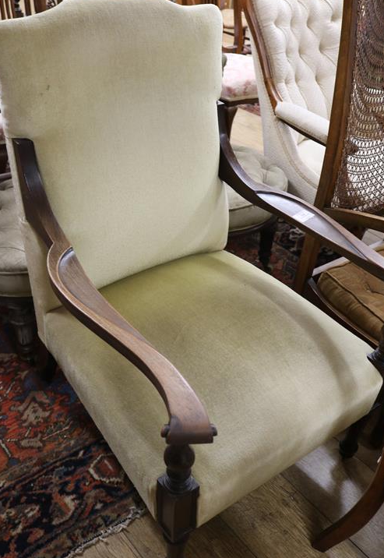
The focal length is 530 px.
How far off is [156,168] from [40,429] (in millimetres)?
649

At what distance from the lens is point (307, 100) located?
5.90 feet

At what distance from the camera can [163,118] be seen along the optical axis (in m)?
1.00

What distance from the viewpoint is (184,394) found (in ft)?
2.17

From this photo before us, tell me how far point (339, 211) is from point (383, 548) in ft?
2.23

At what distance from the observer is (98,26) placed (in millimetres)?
887

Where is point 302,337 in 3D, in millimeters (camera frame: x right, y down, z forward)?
(199, 104, 960)

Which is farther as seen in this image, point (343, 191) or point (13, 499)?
point (343, 191)

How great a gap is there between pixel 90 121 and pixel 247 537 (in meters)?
0.83

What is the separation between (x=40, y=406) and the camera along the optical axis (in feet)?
4.15

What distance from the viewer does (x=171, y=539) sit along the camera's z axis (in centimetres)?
79

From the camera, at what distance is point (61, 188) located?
3.01ft

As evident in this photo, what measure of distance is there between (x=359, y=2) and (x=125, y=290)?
0.74 m

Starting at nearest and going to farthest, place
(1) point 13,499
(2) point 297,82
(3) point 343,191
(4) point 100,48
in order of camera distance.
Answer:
(4) point 100,48 < (1) point 13,499 < (3) point 343,191 < (2) point 297,82

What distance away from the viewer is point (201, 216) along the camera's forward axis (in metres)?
1.11

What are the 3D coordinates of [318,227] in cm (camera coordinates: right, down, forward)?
(24, -10, 101)

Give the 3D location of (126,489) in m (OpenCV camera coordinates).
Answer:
(-0.14, 0.44, 1.10)

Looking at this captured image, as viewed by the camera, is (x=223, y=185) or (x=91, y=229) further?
(x=223, y=185)

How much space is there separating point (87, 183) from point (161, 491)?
20.6 inches

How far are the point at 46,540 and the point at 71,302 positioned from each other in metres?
0.52

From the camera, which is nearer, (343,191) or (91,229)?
(91,229)

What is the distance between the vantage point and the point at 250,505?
1087mm

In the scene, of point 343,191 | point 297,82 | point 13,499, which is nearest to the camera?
point 13,499
